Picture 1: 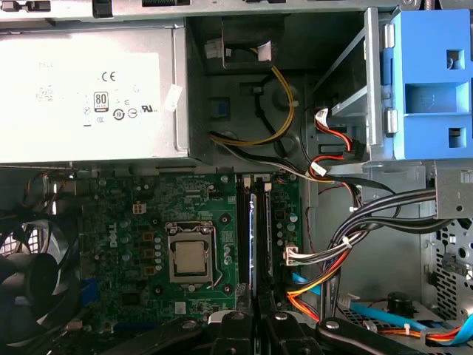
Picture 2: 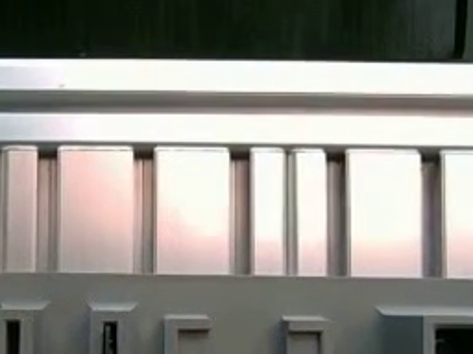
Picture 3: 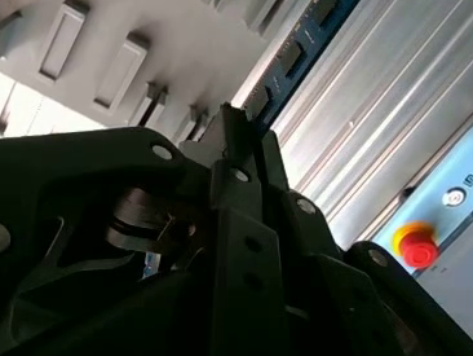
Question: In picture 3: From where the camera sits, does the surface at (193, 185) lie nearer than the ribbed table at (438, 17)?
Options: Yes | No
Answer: Yes

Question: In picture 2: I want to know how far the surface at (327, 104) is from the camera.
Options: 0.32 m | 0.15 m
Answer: 0.32 m

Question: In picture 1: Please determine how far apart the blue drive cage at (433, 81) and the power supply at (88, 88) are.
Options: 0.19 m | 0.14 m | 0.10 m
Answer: 0.19 m

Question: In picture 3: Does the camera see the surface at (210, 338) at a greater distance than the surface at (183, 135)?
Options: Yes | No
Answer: No

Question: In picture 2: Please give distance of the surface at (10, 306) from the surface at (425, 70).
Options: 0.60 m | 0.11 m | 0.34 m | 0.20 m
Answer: 0.20 m

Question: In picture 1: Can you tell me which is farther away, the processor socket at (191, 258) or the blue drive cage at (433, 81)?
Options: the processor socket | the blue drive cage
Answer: the processor socket

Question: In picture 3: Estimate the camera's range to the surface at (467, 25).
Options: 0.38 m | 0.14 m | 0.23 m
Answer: 0.38 m

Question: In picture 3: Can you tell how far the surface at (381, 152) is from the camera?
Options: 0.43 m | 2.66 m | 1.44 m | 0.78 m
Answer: 0.43 m

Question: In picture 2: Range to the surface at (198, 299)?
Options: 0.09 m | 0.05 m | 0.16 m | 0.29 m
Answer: 0.29 m

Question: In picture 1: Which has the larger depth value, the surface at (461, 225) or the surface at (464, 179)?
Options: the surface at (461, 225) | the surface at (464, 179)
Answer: the surface at (461, 225)

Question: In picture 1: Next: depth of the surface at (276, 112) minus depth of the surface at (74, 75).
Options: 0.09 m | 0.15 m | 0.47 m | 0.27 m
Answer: 0.15 m

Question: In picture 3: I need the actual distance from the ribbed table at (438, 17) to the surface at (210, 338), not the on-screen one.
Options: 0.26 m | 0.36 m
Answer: 0.36 m

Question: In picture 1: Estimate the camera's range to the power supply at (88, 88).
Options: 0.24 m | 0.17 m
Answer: 0.17 m

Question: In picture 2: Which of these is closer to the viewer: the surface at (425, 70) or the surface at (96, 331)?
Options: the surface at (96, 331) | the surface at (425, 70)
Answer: the surface at (96, 331)

